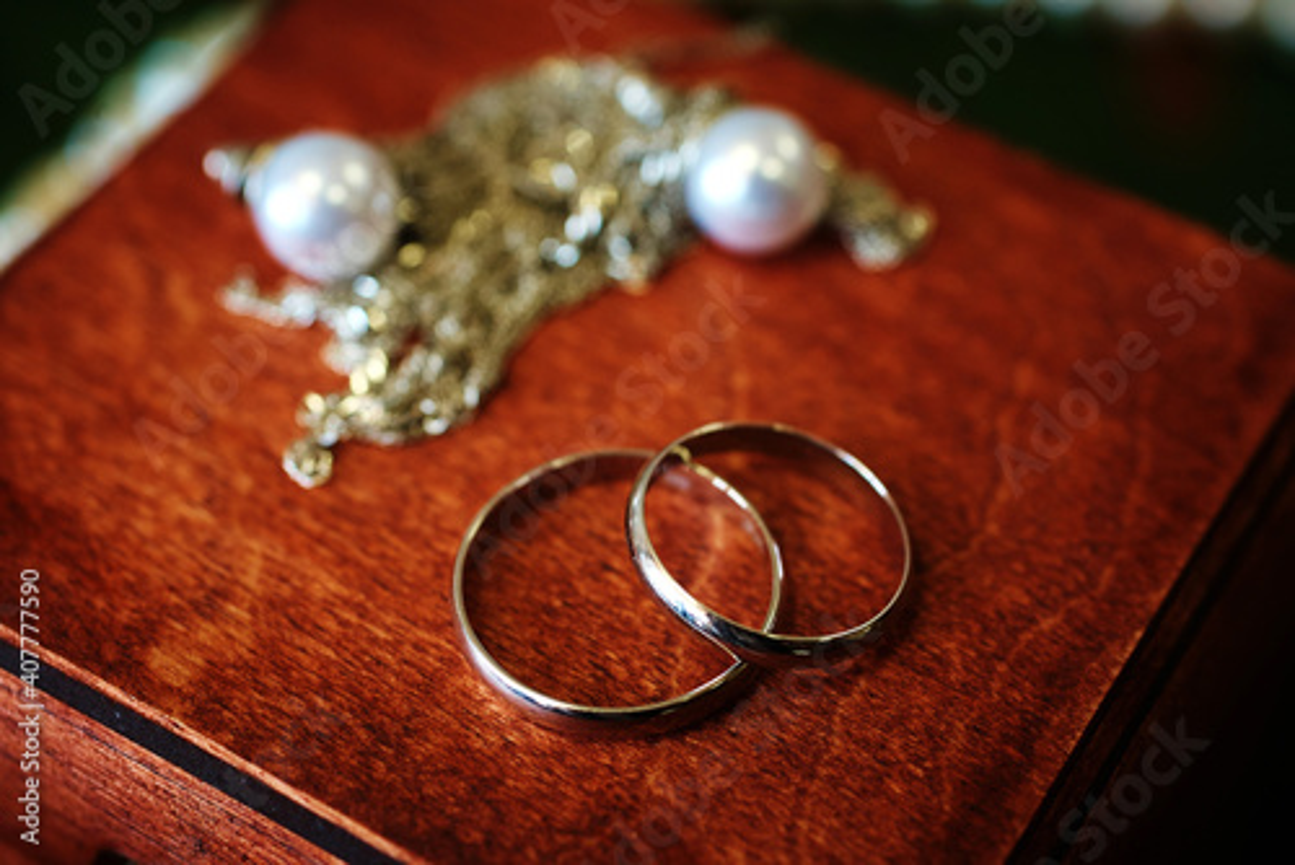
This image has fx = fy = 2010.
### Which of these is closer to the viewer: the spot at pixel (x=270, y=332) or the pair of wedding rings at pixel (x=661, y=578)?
the pair of wedding rings at pixel (x=661, y=578)

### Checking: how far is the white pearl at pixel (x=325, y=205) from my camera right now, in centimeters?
14.8 centimetres

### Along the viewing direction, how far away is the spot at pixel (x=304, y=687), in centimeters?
13.1 centimetres

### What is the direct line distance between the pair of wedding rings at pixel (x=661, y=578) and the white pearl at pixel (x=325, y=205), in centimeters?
4.1 centimetres

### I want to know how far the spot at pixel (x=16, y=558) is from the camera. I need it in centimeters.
13.6 centimetres

